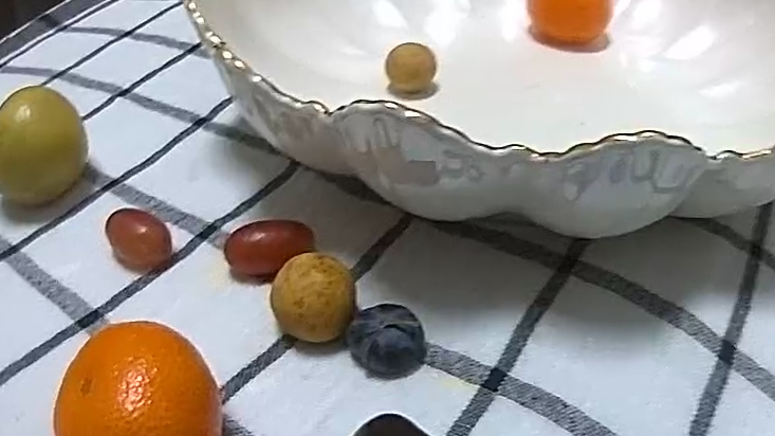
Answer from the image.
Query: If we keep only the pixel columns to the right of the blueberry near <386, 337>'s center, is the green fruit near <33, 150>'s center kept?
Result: no
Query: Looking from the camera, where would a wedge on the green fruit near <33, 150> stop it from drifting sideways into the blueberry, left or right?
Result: right
